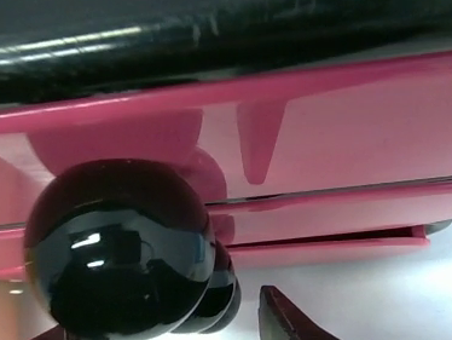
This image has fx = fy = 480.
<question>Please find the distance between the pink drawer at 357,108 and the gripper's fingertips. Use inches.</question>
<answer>3.8</answer>
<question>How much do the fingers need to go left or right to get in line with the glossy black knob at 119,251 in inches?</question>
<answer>0.3 to the left</answer>
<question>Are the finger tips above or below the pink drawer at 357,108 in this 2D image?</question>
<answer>below</answer>
